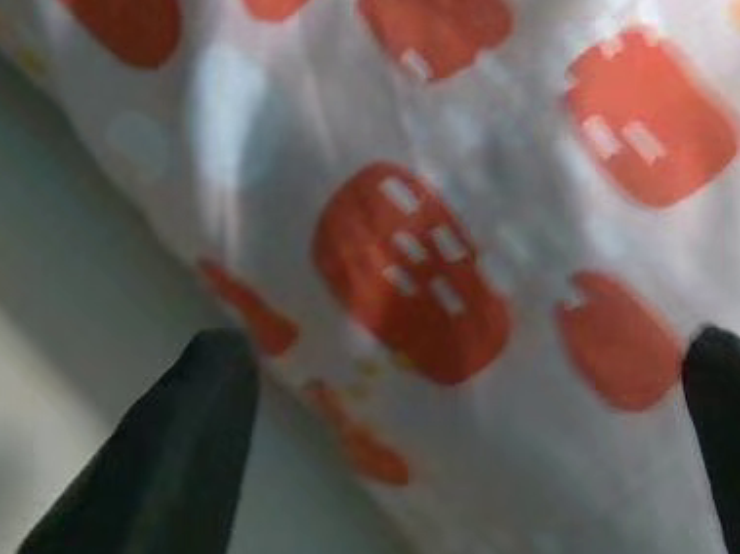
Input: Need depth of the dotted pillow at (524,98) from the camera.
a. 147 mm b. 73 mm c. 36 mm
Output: a.
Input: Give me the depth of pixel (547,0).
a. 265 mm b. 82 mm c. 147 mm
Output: c.
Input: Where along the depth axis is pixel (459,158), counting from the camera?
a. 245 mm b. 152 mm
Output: b.
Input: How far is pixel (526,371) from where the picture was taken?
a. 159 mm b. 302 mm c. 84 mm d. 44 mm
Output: a.
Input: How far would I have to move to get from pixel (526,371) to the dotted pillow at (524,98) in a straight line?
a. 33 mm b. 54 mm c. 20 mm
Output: b.
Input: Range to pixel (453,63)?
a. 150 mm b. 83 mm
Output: a.
